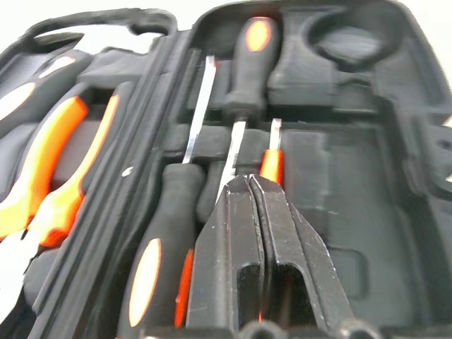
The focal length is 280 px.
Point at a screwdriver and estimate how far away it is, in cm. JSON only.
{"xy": [258, 42], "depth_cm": 16.9}
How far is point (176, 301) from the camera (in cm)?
9.8
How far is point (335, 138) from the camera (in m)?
0.143
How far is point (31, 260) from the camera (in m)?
0.116
